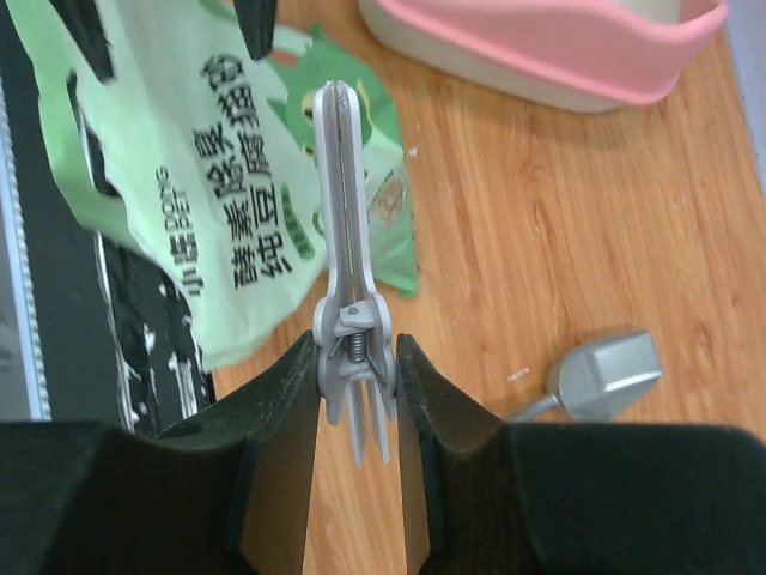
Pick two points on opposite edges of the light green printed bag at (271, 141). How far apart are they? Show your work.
Physical size ≈ 24.6 cm
Edge pixels: (65, 196), (394, 109)
Size in pixels = √((394 − 65)² + (196 − 109)²) = 340 px
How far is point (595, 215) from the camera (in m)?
0.528
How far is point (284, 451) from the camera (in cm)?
8.0
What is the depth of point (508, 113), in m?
0.510
